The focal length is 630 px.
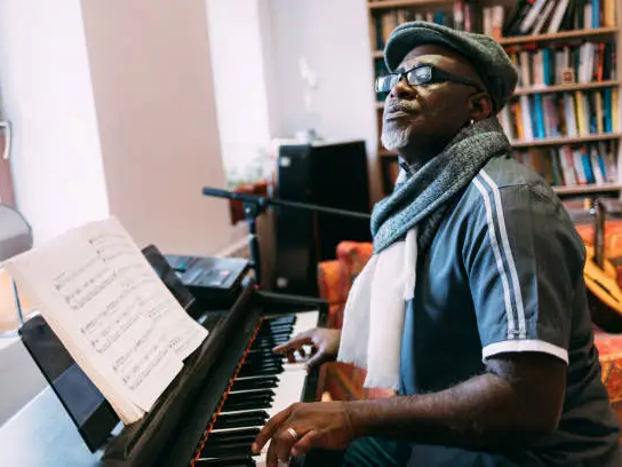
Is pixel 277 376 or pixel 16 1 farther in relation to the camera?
pixel 16 1

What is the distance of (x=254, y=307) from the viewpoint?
1.77 metres

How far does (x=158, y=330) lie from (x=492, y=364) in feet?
1.98

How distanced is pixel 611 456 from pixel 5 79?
179 cm

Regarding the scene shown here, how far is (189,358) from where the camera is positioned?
1.22 meters

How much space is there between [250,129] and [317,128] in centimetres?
49

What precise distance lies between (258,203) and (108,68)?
0.63 metres

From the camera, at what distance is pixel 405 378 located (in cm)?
122

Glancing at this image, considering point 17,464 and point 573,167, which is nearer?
point 17,464

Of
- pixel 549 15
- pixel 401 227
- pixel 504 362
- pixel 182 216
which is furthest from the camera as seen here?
pixel 549 15

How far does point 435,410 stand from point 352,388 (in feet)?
4.45

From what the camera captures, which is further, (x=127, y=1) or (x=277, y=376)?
(x=127, y=1)

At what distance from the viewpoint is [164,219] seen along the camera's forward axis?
219 cm

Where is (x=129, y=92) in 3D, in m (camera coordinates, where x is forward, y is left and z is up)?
(2.00, 0.58, 0.45)

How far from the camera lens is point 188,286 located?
62.5 inches

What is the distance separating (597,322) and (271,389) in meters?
1.70

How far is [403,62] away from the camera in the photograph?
4.09 feet

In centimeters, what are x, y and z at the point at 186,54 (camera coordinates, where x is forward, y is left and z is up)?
(242, 48, 69)

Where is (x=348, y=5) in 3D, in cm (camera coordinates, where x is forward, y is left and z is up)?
(409, -24, 147)

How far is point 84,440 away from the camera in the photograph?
3.00 ft

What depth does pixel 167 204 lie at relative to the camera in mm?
2224

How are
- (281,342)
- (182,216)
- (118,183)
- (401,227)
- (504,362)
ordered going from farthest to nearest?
(182,216) → (118,183) → (281,342) → (401,227) → (504,362)

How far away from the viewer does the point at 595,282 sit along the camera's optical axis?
2.42 metres
